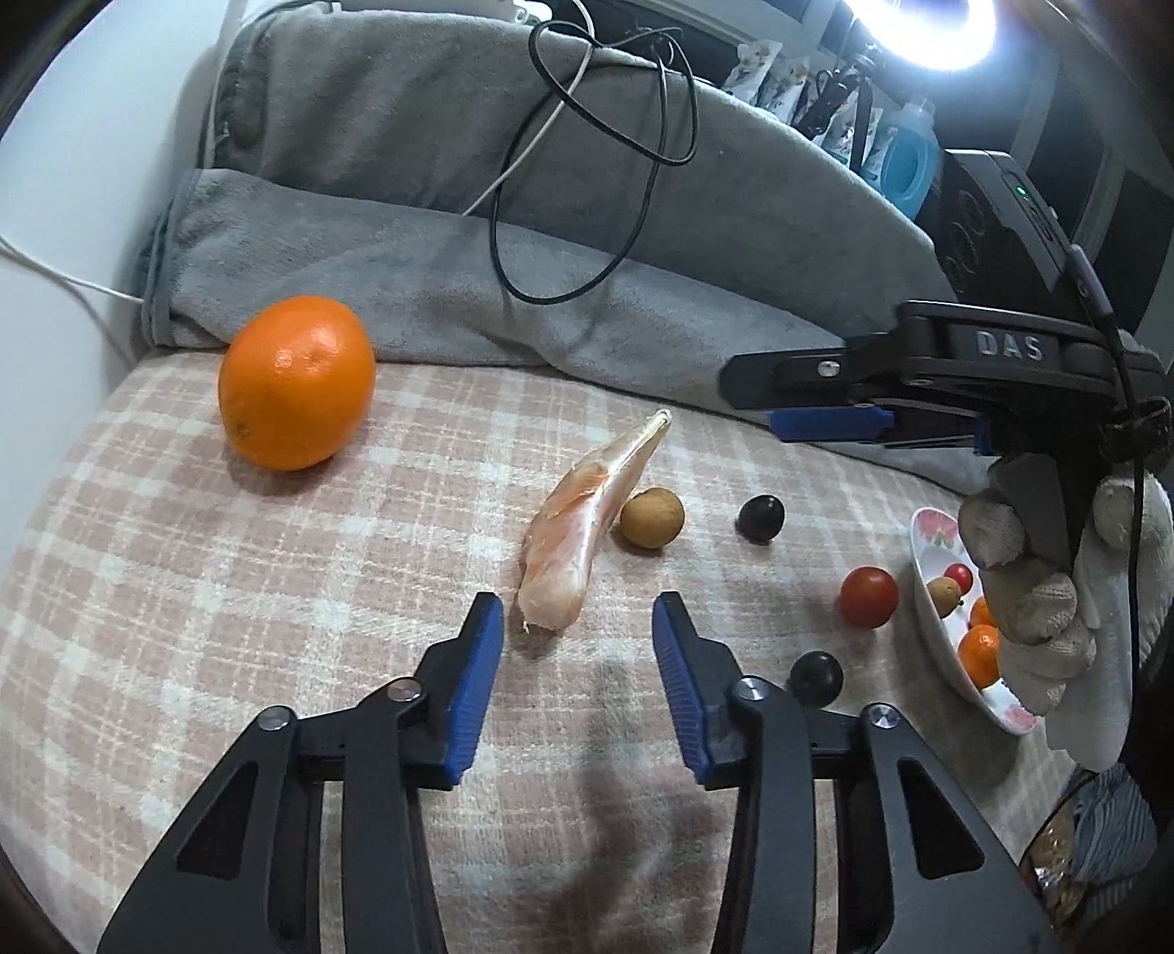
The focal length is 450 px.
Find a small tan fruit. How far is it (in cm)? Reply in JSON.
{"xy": [654, 514], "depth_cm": 17.6}
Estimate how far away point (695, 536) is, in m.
0.203
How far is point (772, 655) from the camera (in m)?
0.169
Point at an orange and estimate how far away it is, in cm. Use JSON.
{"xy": [295, 389], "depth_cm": 12.5}
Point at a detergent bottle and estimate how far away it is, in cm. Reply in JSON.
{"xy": [886, 166], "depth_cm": 44.9}
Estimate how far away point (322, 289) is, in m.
0.191
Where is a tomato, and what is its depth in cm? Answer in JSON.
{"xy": [870, 594], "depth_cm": 18.3}
